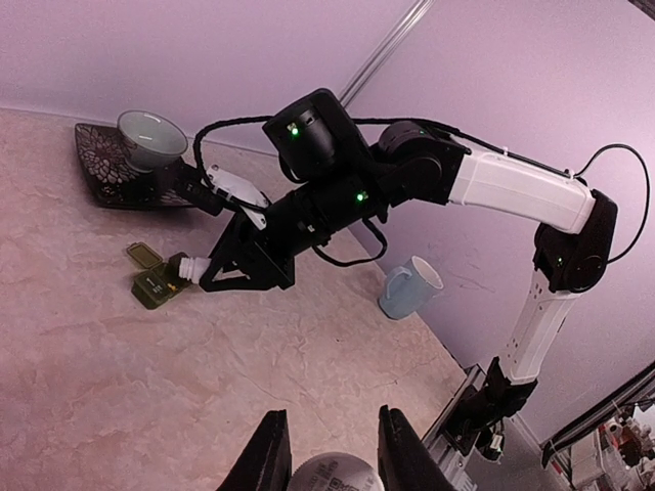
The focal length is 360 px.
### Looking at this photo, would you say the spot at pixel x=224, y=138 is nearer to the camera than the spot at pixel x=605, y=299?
no

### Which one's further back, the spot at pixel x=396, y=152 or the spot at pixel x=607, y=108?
the spot at pixel x=607, y=108

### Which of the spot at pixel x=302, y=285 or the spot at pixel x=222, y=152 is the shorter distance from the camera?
the spot at pixel x=302, y=285

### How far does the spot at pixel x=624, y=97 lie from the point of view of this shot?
54.9 centimeters

